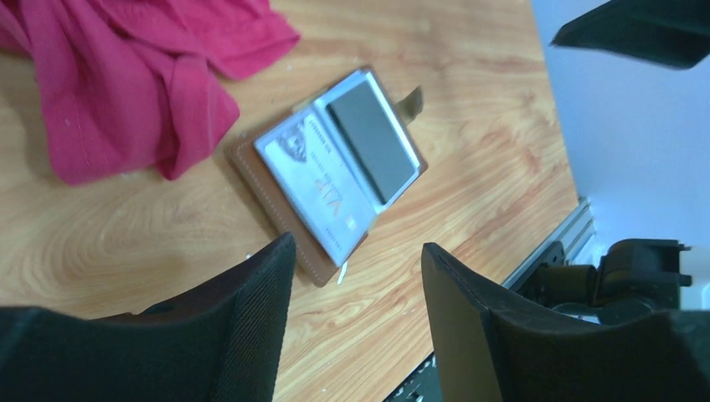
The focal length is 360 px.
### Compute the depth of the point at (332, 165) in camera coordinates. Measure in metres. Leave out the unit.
0.248

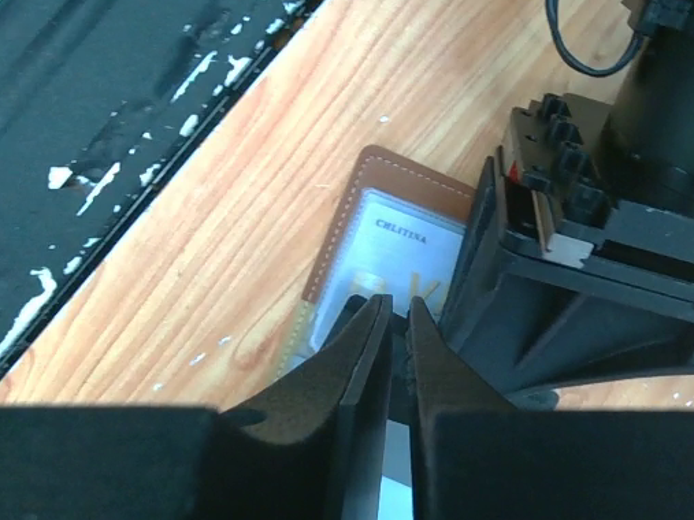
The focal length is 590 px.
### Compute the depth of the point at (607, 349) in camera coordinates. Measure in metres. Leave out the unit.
0.164

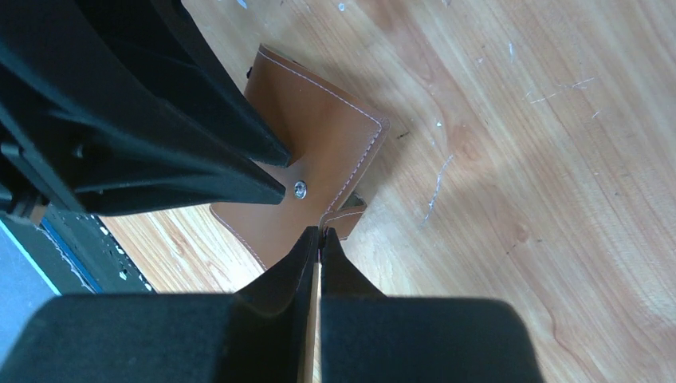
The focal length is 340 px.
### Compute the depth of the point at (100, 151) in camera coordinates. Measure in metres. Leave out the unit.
0.121

